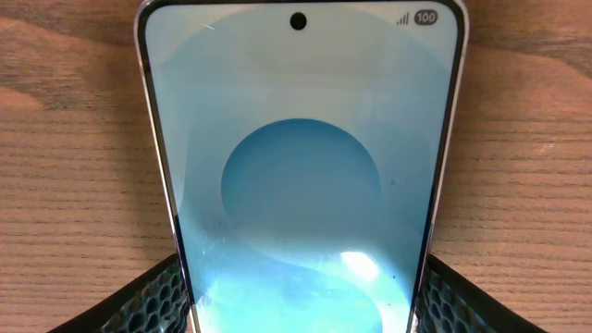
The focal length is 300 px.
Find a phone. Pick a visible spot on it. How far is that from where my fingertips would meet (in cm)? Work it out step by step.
Where the fingertips would meet: pixel (295, 273), depth ≈ 9.5 cm
Phone: pixel (302, 88), depth ≈ 6.5 cm
Forward = object depth - fingertip depth = 6.5 - 9.5 = -3.0 cm
Right of the fingertips ≈ 0.2 cm
Down from the fingertips ≈ -5.1 cm
Distance = sqrt(forward^2 + right^2 + down^2) = sqrt((-3.0)^2 + 0.2^2 + (-5.1)^2) = 5.9 cm
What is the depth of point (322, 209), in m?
0.076
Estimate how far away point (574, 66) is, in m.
0.072
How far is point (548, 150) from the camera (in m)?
0.080
